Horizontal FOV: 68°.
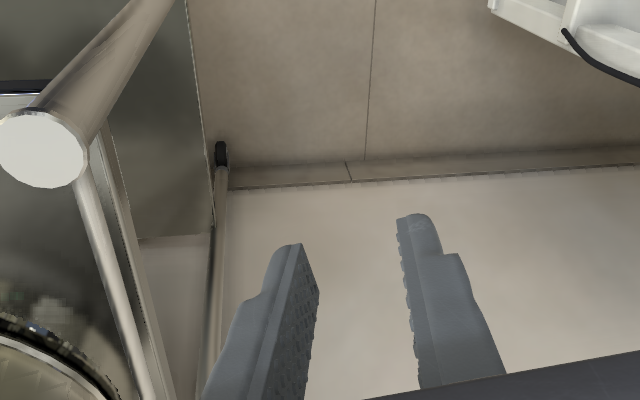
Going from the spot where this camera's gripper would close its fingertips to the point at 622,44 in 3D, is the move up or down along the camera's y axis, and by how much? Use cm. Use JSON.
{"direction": "up", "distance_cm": 21.2}

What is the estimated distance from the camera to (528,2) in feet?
2.640

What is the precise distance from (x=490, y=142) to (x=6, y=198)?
3.660 ft

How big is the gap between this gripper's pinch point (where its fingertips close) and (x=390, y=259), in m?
0.734

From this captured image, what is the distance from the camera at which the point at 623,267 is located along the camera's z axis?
862mm

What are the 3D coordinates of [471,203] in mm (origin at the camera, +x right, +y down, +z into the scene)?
(328, 8, 1033)

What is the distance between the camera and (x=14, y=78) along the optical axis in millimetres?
675

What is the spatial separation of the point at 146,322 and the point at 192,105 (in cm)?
46.5

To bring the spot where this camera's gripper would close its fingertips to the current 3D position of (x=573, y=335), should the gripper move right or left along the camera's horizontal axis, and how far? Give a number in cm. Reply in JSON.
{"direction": "right", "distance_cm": 37.5}

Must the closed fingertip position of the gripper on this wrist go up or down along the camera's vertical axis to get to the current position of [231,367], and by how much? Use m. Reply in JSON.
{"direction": "down", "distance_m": 0.017}

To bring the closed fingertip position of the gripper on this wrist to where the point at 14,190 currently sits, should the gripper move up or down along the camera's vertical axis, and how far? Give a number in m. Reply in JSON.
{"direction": "up", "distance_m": 0.024}

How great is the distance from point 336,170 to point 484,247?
15.21 inches

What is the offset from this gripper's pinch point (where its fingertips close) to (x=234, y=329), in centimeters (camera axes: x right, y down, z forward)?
(-3.3, 1.3, -3.8)

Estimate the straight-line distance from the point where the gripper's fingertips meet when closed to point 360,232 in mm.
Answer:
791

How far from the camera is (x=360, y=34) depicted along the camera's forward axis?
1006 mm

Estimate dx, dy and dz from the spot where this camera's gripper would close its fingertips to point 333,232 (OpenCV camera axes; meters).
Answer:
(0.015, 0.046, 0.786)

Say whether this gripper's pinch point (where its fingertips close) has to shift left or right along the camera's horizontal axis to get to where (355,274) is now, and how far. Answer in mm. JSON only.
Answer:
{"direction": "right", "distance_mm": 51}

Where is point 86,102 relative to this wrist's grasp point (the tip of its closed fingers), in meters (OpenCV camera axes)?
(-0.112, -0.060, 0.051)

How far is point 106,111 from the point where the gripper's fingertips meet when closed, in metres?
0.145

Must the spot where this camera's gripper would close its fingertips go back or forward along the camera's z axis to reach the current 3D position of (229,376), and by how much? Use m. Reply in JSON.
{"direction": "back", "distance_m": 0.055}
